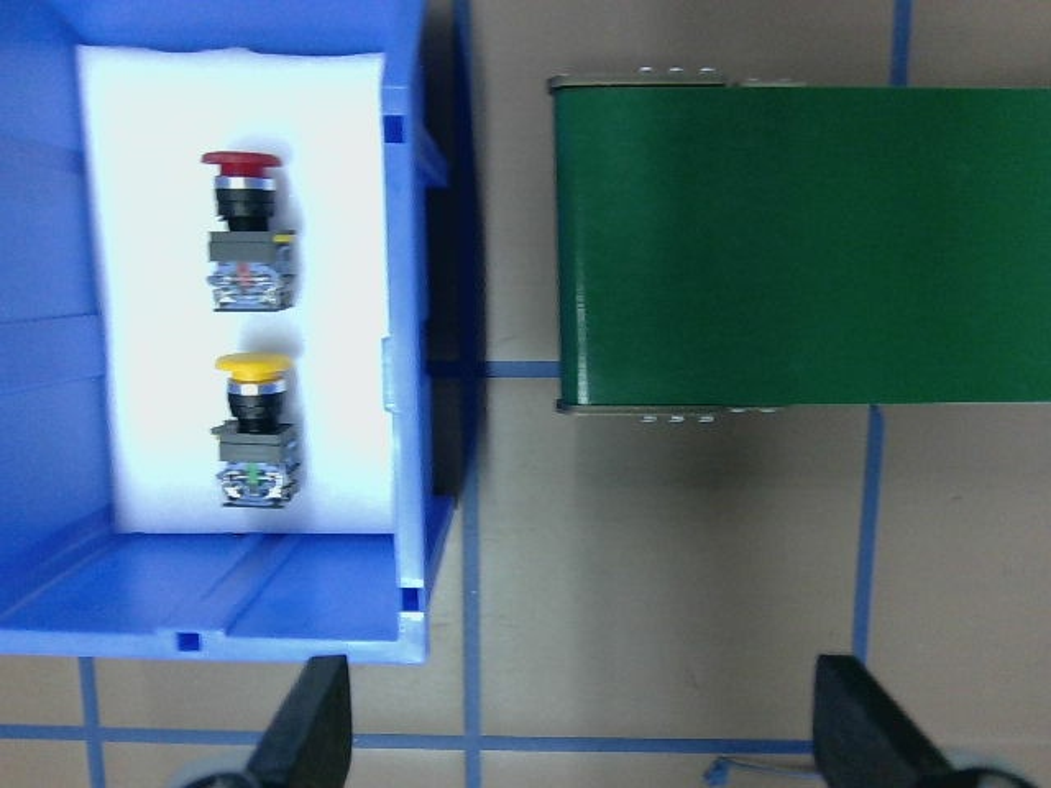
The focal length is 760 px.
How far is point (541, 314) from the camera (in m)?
0.436
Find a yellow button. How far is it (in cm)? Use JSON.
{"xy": [250, 368], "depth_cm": 38.5}
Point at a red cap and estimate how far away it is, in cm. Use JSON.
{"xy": [235, 163], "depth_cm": 36.5}
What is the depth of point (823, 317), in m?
0.371
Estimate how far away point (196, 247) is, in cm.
40.2
